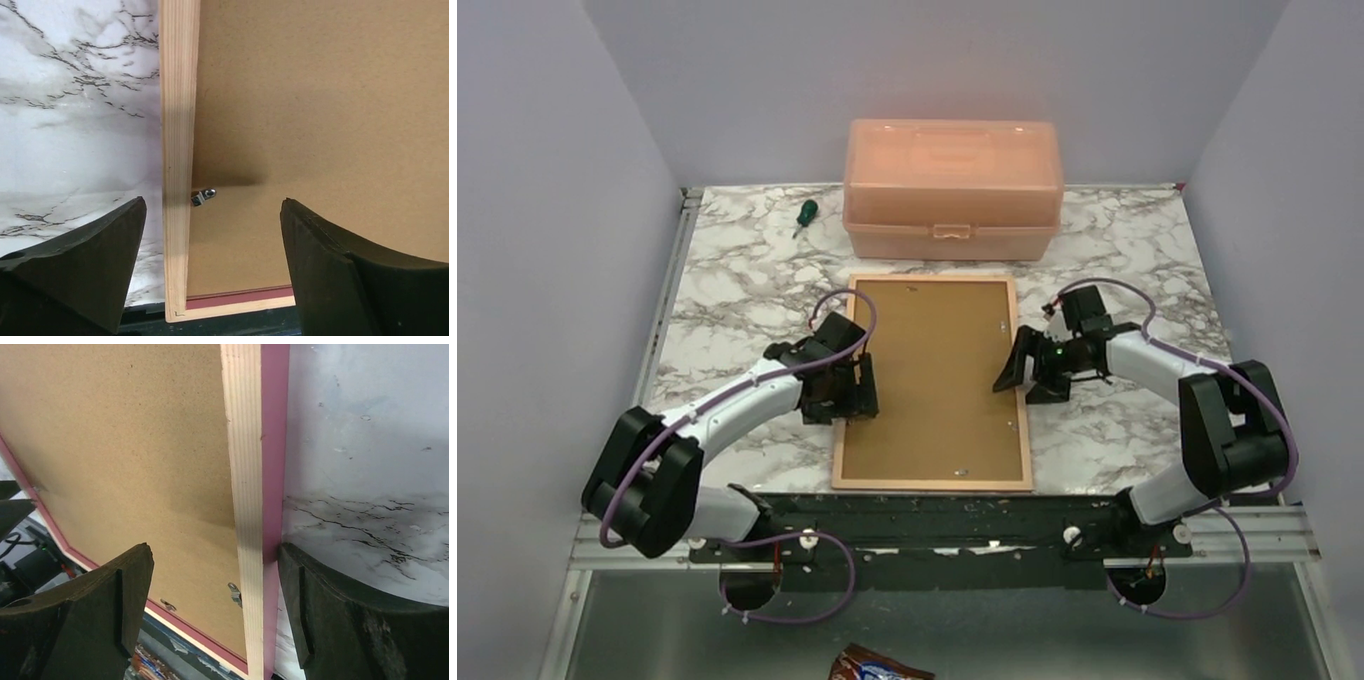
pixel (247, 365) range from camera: 9 cm
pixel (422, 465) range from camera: 9 cm
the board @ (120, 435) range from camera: 18 cm
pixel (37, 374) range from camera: 19 cm
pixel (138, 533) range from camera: 24 cm
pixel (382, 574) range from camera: 12 cm
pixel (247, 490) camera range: 12 cm
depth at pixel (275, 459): 11 cm
